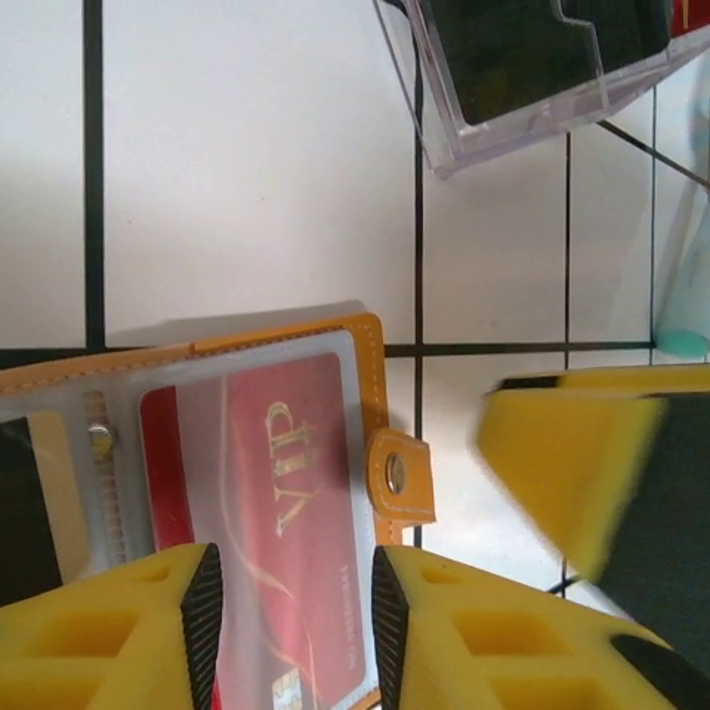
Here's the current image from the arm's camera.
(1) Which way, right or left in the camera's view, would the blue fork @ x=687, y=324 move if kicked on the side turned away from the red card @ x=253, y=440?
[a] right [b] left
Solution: [b] left
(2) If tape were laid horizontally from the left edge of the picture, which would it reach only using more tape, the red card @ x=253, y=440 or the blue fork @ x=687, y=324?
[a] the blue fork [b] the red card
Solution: [a] the blue fork
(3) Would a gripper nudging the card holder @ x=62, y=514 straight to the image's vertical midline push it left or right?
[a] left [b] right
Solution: [b] right
